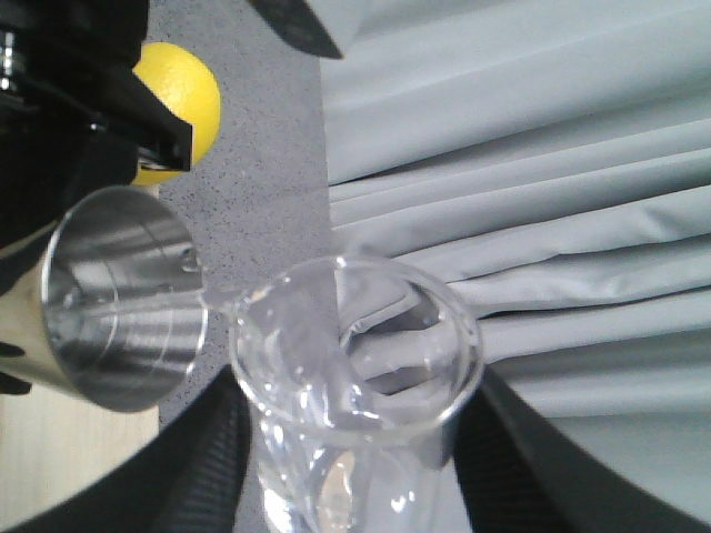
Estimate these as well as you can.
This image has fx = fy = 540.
Report the point-to-point distance between point (171, 444) and point (161, 478). Use meters.

I'd say 0.009m.

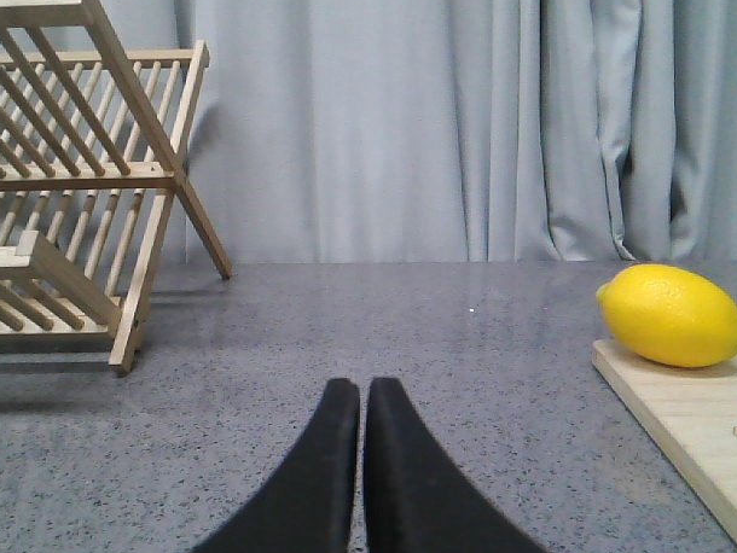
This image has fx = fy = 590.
Report the point-to-point distance between point (387, 210) and point (15, 399). Use meters.

I'd say 0.475m.

